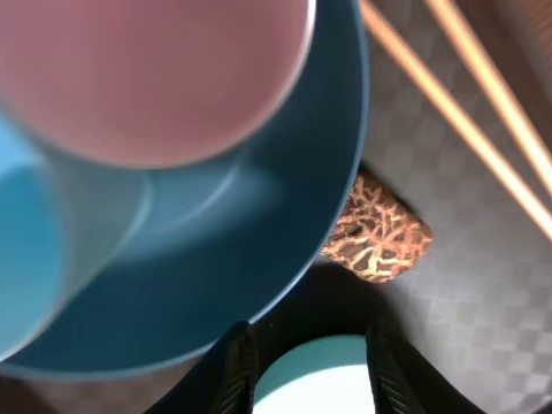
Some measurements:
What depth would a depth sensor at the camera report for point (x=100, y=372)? Approximately 5.5 inches
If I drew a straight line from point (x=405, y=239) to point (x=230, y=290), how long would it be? Approximately 3.0 inches
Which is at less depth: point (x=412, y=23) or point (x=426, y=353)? Point (x=412, y=23)
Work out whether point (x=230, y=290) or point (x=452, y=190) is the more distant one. Point (x=452, y=190)
